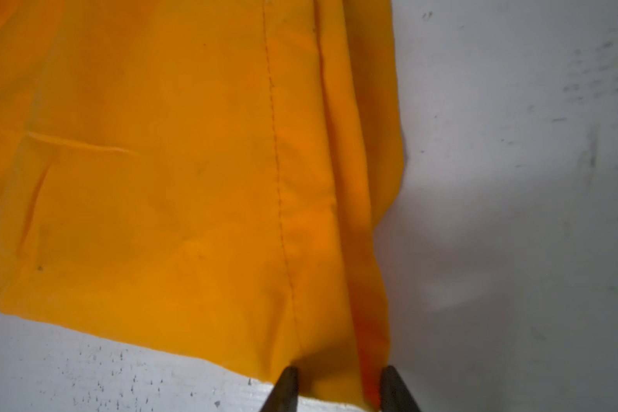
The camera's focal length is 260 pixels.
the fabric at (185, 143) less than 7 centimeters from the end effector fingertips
no
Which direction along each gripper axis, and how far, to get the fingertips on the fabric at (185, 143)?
left by 7.0 centimeters / up by 6.6 centimeters / forward by 6.5 centimeters
